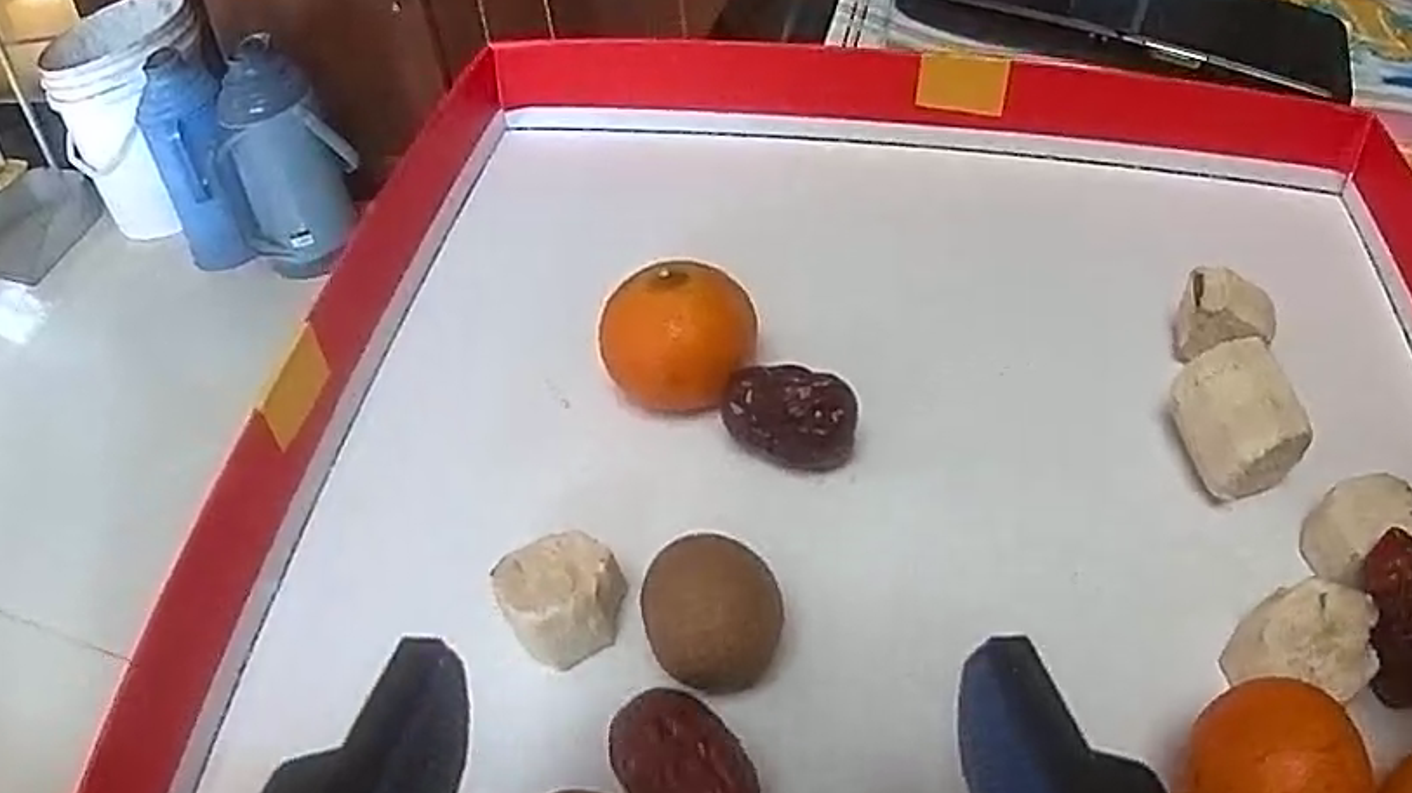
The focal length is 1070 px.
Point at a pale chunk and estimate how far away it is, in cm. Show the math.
Pixel: (557, 599)
Endpoints: (532, 542), (598, 653)
Size in the image = √((598 − 532)² + (653 − 542)²) = 129 px
Physical size ≈ 2.2 cm
Depth = focal length × physical size ÷ size in the image = 1070 × 2.2 ÷ 129 = 18.2 cm
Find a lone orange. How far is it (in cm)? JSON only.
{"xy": [679, 338], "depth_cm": 20.3}
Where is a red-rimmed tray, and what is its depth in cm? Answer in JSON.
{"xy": [449, 134], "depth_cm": 26.8}
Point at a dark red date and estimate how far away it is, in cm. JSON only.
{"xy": [684, 769], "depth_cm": 14.9}
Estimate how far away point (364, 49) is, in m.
1.478
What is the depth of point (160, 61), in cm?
142.5
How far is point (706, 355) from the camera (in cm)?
20.5
